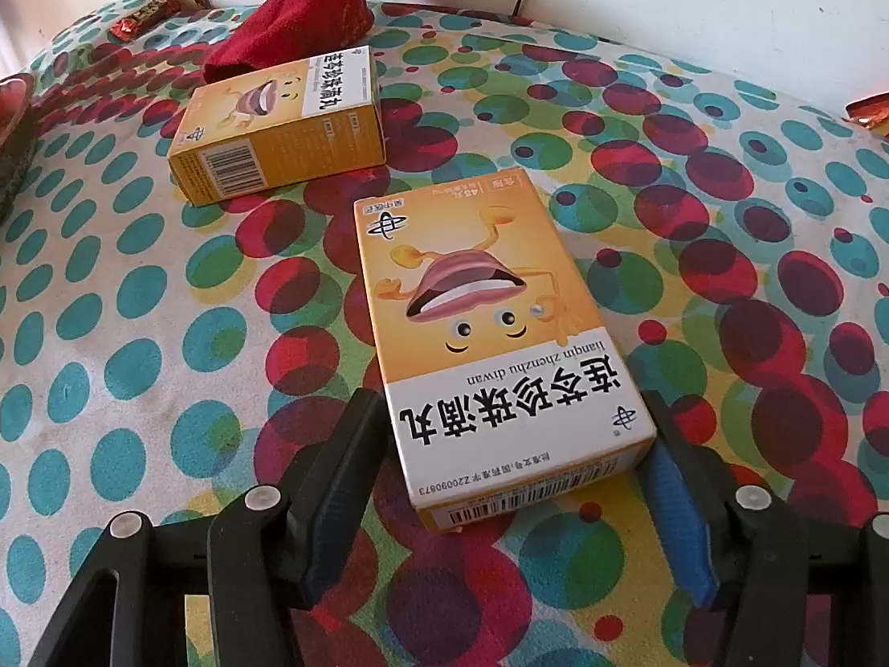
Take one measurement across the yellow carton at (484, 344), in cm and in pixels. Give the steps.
Actual size ≈ 4.8 cm
Opposite edges: (381, 371), (597, 316)
Size in the image = √((597 − 381)² + (371 − 316)²) = 223 px
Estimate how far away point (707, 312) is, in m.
0.145
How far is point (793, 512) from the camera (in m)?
0.066
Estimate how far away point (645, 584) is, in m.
0.096
